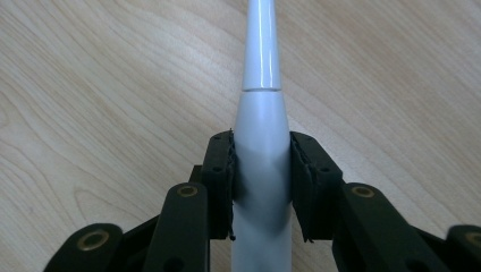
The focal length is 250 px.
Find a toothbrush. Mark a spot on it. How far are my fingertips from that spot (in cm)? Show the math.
Where the fingertips would meet: pixel (259, 154), depth: about 11.2 cm
Toothbrush: pixel (261, 245), depth: about 9.2 cm
Ahead = object depth - fingertip depth = 9.2 - 11.2 = -2.0 cm
Right of the fingertips: about -0.1 cm
Down from the fingertips: about 3.2 cm
Distance = sqrt(ahead^2 + right^2 + down^2) = sqrt((-2.0)^2 + (-0.1)^2 + 3.2^2) = 3.8 cm
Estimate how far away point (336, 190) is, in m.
0.075
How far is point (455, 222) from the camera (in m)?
0.122
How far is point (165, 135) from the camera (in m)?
0.130
